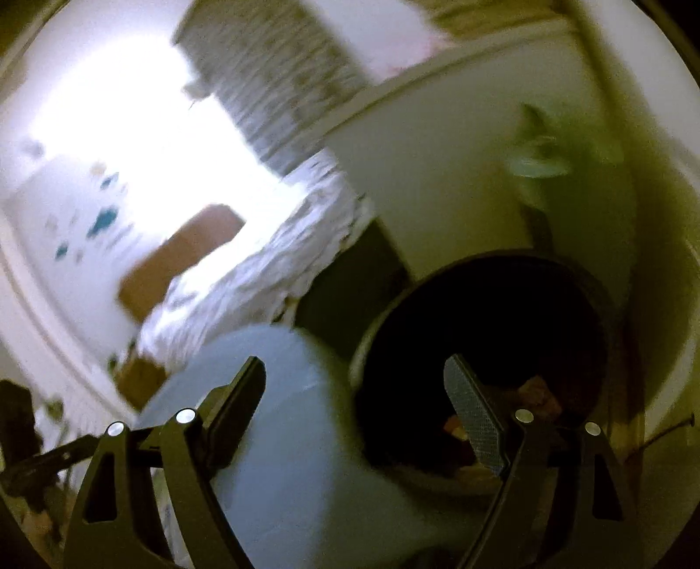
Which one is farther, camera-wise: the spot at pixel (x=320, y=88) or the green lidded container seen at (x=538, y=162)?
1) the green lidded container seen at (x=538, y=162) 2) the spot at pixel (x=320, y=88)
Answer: 2
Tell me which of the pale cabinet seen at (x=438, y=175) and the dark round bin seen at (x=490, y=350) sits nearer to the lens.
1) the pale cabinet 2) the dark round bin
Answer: 2
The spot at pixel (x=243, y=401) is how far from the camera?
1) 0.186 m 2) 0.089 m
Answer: 2
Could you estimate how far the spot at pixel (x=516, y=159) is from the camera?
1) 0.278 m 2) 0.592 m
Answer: 1
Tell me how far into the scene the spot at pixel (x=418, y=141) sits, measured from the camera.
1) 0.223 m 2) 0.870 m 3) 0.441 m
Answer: 3
